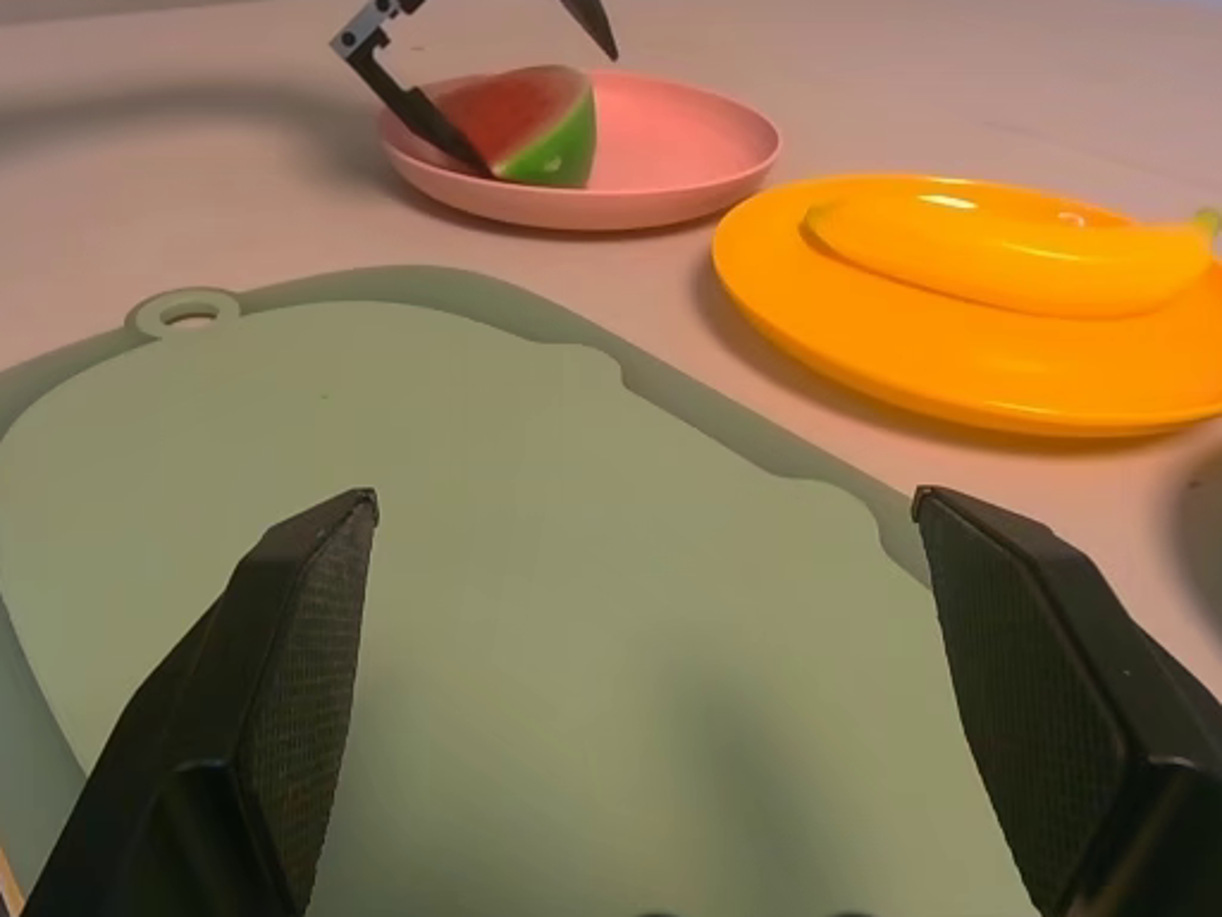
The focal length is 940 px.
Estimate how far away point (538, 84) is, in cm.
42.4
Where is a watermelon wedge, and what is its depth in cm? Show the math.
Pixel: (531, 118)
Edge pixels: (457, 126), (595, 126)
Apparent size = 595 - 457 = 138 px
Actual size ≈ 6.1 cm
Distance from the camera = focal length * actual size / apparent size = 940 * 6.1 / 138 = 41.6 cm
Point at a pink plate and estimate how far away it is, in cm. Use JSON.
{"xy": [686, 154], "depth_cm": 45.4}
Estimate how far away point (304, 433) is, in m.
0.26
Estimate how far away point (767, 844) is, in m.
0.17
